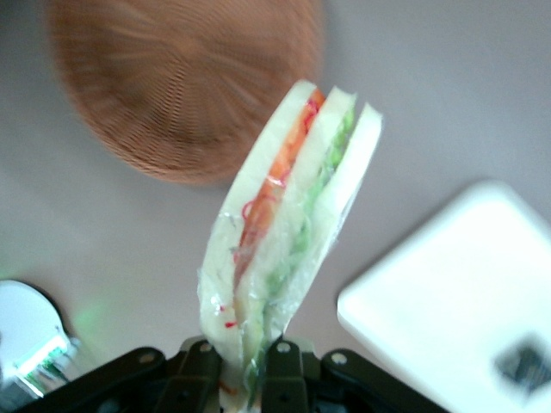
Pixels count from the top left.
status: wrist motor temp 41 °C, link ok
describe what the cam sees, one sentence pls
A black gripper holds a sandwich in clear wrap, with a round brown woven basket and a white rounded-corner object behind it.
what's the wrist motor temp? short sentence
The wrist motor is at 41 °C.
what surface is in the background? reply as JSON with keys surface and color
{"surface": "plain flat surface", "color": "grey"}
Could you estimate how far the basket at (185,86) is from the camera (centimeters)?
roughly 39.7 cm
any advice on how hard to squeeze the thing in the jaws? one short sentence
Grip it lightly, since it's soft and the filling could squash out.
